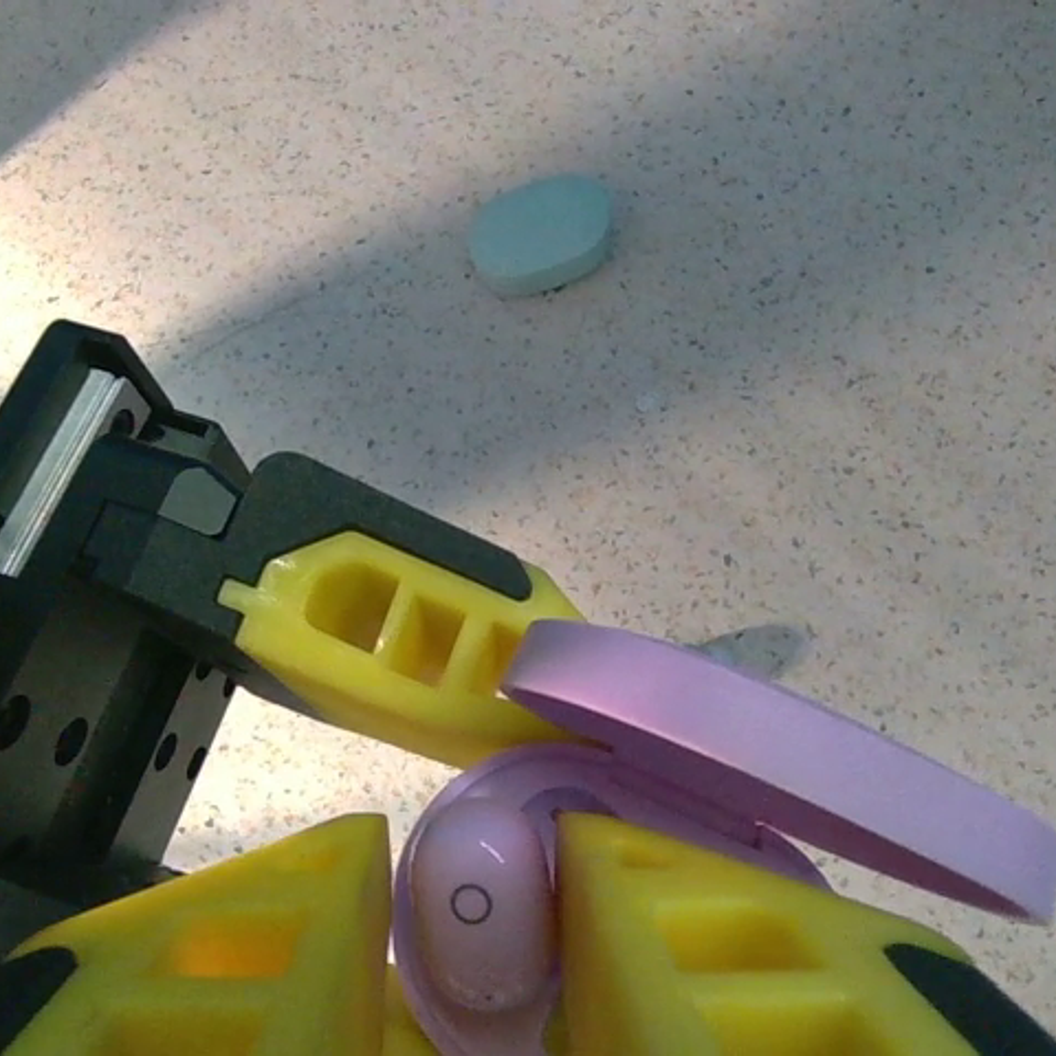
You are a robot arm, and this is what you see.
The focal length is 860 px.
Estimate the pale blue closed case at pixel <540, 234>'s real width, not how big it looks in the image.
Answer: 6.0 centimetres
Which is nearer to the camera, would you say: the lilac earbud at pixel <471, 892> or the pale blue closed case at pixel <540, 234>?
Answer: the lilac earbud
